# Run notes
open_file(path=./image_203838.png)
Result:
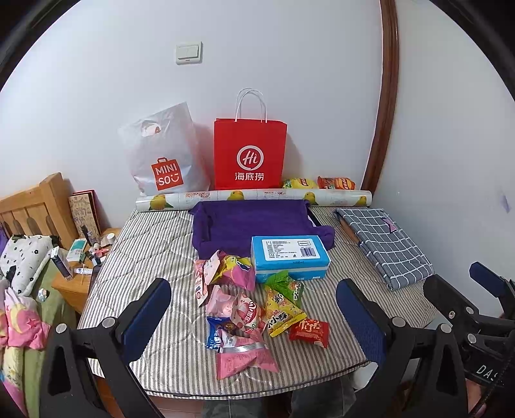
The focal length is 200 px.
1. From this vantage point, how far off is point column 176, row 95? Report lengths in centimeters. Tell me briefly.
53.1 cm, roughly.
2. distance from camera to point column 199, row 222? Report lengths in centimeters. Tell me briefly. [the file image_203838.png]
Around 48.8 cm.
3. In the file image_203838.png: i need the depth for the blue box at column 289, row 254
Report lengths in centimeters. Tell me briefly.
38.6 cm or so.
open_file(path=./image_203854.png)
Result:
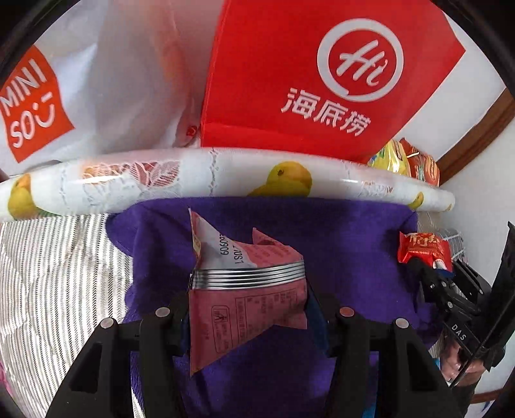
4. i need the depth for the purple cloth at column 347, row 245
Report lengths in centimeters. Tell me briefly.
Approximately 19.7 cm.
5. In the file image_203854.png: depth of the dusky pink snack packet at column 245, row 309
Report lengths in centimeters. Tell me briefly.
It's 8.3 cm away.
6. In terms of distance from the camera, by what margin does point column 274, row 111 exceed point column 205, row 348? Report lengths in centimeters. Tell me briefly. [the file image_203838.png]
35.7 cm behind.
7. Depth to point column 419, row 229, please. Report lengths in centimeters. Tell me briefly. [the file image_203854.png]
Around 27.9 cm.
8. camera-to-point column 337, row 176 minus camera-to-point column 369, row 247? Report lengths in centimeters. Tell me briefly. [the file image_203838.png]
Point column 337, row 176 sits 36.2 cm further back.
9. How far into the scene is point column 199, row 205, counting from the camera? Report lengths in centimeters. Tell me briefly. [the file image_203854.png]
Roughly 13.9 cm from the viewpoint.
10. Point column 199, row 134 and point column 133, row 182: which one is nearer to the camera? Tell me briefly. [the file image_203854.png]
Point column 133, row 182 is in front.
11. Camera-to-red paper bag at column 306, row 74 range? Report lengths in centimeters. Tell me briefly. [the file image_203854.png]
The depth is 11.7 cm.
